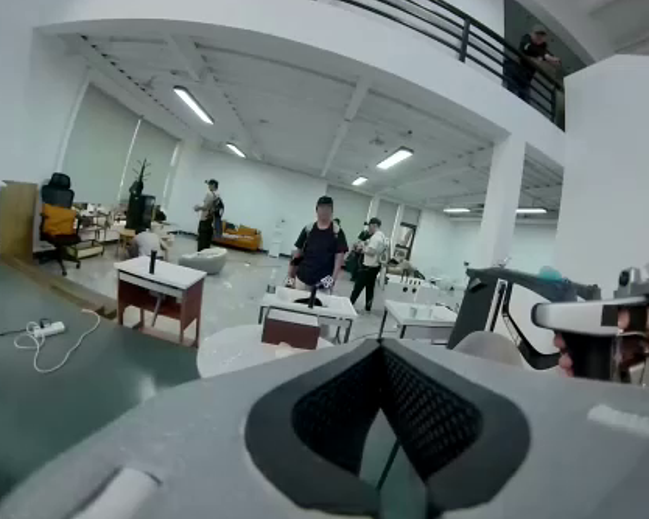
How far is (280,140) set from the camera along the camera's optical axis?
15.478 ft

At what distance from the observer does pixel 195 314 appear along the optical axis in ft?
6.464

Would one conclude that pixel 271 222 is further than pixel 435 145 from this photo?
Yes

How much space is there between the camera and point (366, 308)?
168.12 inches

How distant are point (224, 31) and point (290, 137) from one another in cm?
310.4

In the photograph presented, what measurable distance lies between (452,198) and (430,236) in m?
1.097

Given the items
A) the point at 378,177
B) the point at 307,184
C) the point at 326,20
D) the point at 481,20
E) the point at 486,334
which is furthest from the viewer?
the point at 307,184

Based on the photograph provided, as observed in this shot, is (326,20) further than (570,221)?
No

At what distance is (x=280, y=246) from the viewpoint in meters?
6.040

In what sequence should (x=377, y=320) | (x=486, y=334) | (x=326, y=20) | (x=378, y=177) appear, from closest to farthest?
1. (x=486, y=334)
2. (x=326, y=20)
3. (x=377, y=320)
4. (x=378, y=177)

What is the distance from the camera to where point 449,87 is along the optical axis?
1476 millimetres

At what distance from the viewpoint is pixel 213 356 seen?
0.739m

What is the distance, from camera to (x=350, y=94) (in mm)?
2316

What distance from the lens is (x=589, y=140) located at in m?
1.342

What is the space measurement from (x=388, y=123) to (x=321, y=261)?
211.2 centimetres

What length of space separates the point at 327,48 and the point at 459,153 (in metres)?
2.691

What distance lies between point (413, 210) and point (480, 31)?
380.0 centimetres

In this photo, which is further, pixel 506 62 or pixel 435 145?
pixel 435 145

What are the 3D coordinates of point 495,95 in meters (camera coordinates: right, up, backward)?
(1.584, 1.575, -1.512)

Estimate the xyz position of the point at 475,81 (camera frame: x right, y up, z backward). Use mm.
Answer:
(1324, 1645, -1477)

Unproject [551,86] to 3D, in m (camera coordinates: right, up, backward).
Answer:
(3.015, 2.357, -1.695)

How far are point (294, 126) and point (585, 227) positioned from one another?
452.6 centimetres

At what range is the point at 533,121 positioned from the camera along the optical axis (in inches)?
62.76
